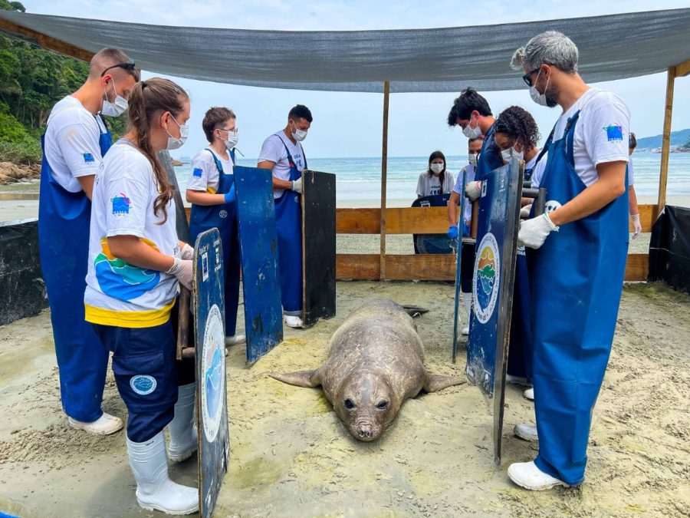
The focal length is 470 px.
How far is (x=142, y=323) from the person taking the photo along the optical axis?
2176 millimetres

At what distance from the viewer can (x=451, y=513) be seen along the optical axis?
96.0 inches

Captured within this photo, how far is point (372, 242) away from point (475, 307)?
8351mm

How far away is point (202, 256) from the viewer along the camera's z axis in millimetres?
2109

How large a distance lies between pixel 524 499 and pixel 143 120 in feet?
8.89

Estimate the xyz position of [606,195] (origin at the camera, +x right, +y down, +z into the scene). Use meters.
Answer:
(1.24, -0.30, 2.25)

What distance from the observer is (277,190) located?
556 cm

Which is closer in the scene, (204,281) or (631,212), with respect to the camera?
(204,281)

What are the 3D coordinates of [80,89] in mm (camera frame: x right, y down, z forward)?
(-1729, -1109, 3104)

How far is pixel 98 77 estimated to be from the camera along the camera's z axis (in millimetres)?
2979

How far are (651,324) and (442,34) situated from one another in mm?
4055

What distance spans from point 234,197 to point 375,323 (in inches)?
69.7

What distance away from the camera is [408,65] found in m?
5.87

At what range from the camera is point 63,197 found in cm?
299

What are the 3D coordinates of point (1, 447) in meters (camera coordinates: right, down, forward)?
(-2.24, 1.22, 3.09)

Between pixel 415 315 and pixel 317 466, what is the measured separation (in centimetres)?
332

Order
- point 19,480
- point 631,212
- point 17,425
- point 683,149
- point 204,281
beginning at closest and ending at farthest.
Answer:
point 204,281 → point 19,480 → point 17,425 → point 631,212 → point 683,149

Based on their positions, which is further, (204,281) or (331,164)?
(331,164)

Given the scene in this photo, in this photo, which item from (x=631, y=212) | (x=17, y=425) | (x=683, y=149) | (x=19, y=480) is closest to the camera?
(x=19, y=480)

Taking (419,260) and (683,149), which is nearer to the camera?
(419,260)

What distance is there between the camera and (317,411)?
3.52 m

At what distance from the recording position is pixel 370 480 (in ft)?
8.95

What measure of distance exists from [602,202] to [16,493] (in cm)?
347
